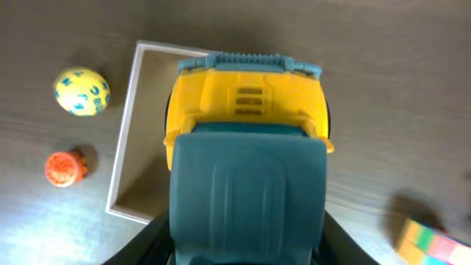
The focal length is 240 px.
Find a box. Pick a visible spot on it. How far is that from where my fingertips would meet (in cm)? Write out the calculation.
Where the fingertips would meet: pixel (232, 219), depth ≈ 9.5 cm
Box: pixel (137, 193), depth ≈ 30.7 cm
Ahead = object depth - fingertip depth = 30.7 - 9.5 = 21.2 cm
Right of the fingertips ≈ -12.3 cm
Down from the fingertips ≈ 4.6 cm
Distance = √(ahead² + right² + down²) = √(21.2² + (-12.3)² + 4.6²) = 24.9 cm
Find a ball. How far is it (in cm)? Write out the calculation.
Position in the image: (82, 94)
Edge pixels: (82, 67), (82, 115)
Apparent size = 115 - 67 = 48 px
Actual size ≈ 6.8 cm
Distance from the camera = focal length · actual size / apparent size = 240 · 6.8 / 48 = 34.0 cm
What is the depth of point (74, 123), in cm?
38.6
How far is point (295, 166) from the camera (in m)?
0.06
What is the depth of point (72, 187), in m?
0.39
